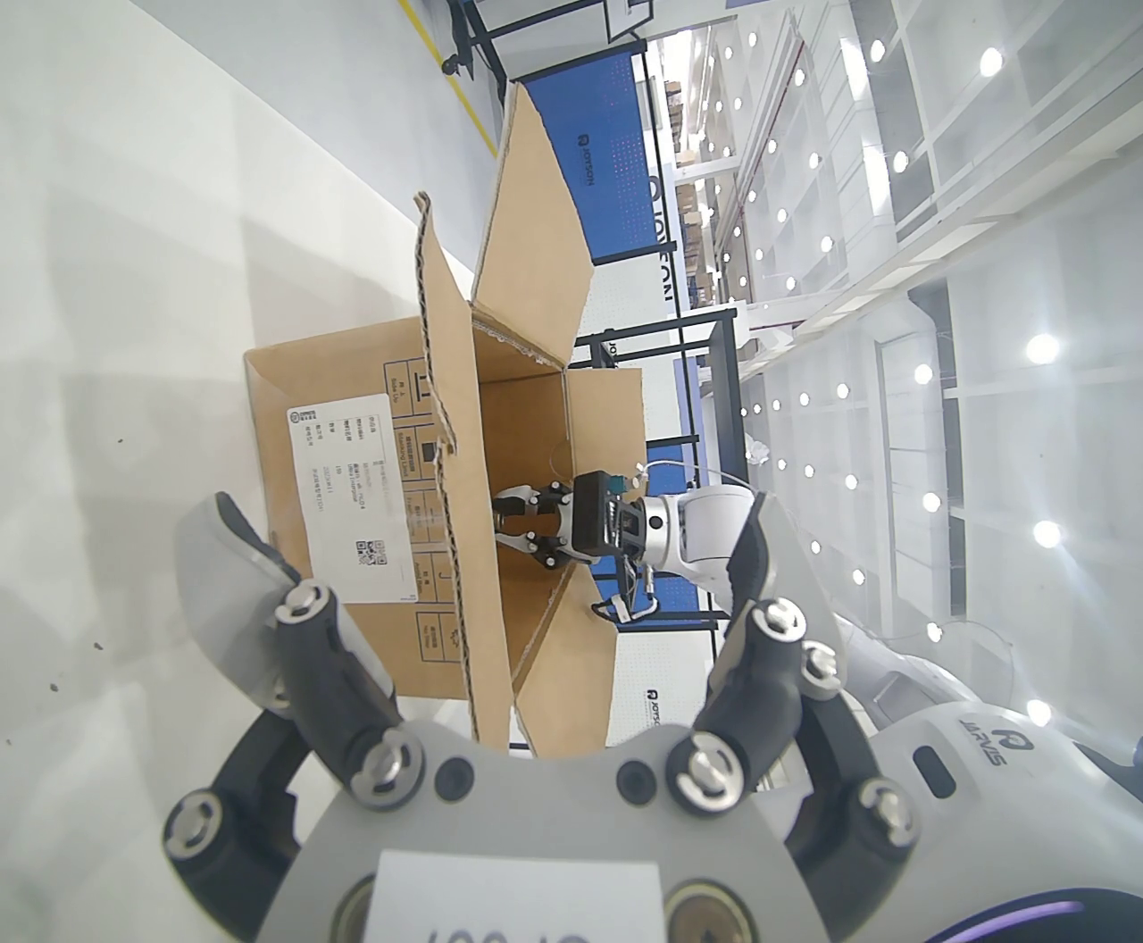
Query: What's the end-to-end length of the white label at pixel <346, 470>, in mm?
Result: Around 129 mm
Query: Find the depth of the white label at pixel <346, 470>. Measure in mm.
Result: Around 265 mm
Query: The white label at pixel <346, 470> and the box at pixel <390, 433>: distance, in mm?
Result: Around 39 mm
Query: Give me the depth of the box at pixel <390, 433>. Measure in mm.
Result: Around 255 mm
